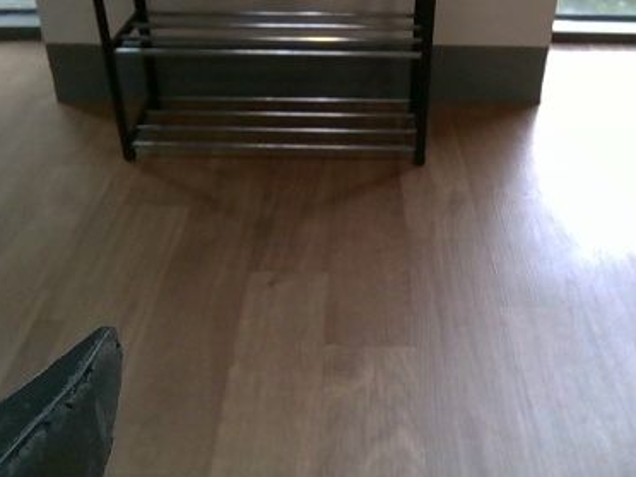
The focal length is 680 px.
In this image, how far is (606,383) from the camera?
738 millimetres

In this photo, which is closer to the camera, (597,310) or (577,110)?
(597,310)

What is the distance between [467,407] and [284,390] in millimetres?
195

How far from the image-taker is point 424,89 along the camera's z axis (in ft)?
3.821

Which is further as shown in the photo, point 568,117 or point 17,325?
point 568,117

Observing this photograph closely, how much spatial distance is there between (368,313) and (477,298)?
141 mm

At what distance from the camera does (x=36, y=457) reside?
0.256ft

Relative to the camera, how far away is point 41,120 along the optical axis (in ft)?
4.212

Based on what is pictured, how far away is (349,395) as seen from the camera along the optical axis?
0.738m

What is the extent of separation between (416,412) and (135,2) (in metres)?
0.907

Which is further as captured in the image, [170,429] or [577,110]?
[577,110]

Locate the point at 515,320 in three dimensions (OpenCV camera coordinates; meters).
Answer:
(0.239, 0.099, 0.819)

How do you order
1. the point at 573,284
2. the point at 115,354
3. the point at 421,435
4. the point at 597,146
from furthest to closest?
the point at 597,146, the point at 573,284, the point at 421,435, the point at 115,354

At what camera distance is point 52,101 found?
53.04 inches

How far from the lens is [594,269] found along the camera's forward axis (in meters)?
0.893

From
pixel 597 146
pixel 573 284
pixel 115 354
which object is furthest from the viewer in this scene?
pixel 597 146

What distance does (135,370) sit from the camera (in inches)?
30.59

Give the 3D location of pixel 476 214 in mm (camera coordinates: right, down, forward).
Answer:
(236, -36, 1004)

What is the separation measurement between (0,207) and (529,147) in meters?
0.863

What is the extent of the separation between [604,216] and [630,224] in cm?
3.8

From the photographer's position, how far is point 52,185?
3.593 ft

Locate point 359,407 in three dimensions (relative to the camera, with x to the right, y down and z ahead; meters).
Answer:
(0.045, 0.177, 0.725)

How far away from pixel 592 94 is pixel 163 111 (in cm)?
85.4
